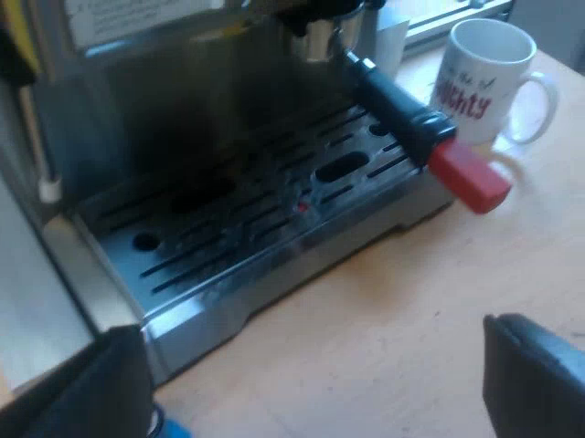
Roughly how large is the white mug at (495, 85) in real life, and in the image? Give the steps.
Real span ≈ 11.3 cm
Edge pixels: (440, 69), (557, 104)
Apparent span = √((557 − 440)² + (104 − 69)²) = 122 px
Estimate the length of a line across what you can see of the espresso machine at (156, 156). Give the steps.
Real span ≈ 34.3 cm
Edge pixels: (32, 222), (379, 39)
Apparent span = √((379 − 32)² + (222 − 39)²) = 392 px
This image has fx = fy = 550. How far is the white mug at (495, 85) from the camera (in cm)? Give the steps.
Distance from the camera = focal length × real span / apparent span = 550 × 11.3 / 122 = 50.9 cm
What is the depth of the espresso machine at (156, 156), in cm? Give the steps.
Distance from the camera = focal length × real span / apparent span = 550 × 34.3 / 392 = 48.1 cm
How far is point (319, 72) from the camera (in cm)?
48.4
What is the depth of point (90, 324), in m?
0.349
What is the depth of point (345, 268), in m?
0.457
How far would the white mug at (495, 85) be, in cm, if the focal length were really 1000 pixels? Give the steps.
Distance from the camera = focal length × real span / apparent span = 1000 × 11.3 / 122 = 92.6 cm
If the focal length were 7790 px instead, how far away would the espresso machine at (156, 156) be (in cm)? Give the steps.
Distance from the camera = focal length × real span / apparent span = 7790 × 34.3 / 392 = 681.6 cm
